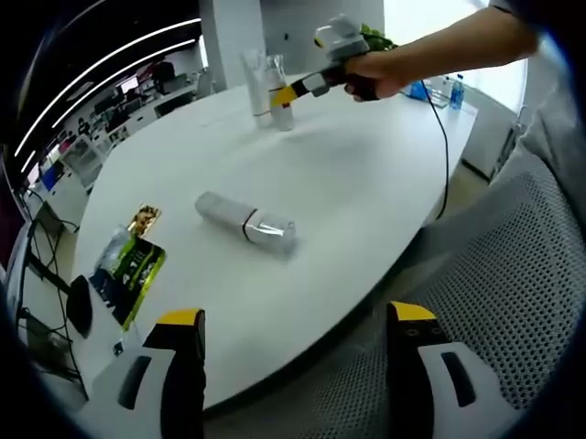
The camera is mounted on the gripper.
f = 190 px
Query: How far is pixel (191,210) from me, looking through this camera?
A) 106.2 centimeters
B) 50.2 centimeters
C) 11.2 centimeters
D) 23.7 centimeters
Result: D
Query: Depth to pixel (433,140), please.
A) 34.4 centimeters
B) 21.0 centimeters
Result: A
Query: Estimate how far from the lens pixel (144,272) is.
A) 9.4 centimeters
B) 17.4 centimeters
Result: B
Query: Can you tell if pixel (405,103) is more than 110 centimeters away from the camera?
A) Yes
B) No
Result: B
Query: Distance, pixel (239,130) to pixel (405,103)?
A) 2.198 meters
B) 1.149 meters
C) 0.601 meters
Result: C
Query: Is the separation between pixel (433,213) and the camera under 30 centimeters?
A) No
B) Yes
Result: B
